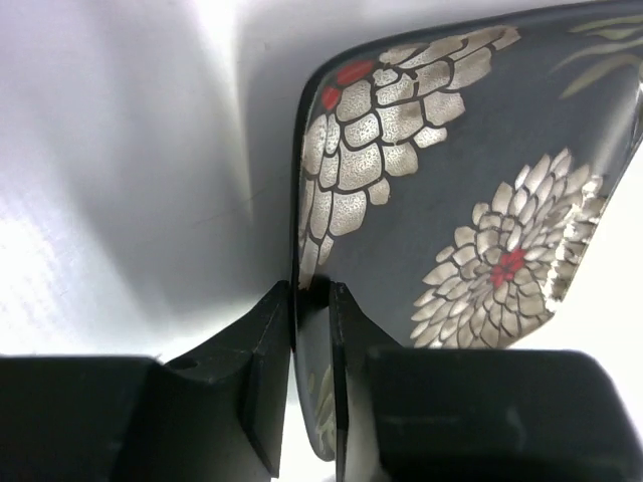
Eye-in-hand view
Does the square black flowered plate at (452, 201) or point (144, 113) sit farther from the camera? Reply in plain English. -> The square black flowered plate at (452, 201) is further away.
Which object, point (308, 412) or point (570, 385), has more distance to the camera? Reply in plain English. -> The more distant is point (308, 412).
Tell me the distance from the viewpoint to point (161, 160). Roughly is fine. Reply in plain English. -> 4 in, roughly.
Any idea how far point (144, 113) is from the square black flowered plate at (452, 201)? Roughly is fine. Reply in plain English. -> Best guess: 4 in.
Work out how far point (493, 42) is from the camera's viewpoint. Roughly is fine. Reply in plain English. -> I'd estimate 5 in.
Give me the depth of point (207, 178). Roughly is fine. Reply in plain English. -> Somewhere near 4 in.
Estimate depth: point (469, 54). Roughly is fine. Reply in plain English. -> The depth is 5 in.
